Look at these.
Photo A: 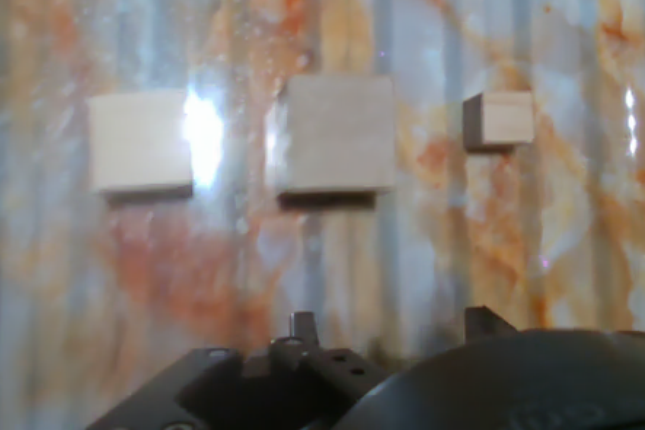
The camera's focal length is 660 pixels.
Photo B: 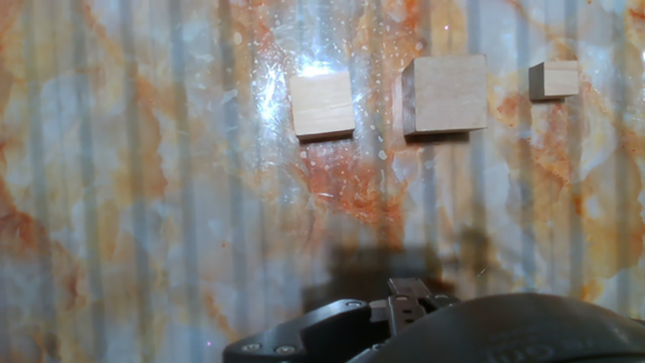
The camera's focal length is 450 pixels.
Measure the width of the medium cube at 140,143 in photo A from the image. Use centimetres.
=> Approx. 5.0 cm
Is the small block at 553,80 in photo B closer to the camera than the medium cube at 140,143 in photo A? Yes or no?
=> No
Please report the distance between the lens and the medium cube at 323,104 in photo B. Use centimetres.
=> Approx. 37.4 cm
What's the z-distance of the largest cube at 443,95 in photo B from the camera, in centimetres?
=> Approx. 36.2 cm
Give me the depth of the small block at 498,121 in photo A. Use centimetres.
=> Approx. 38.0 cm
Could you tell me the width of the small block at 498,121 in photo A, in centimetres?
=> Approx. 4.1 cm
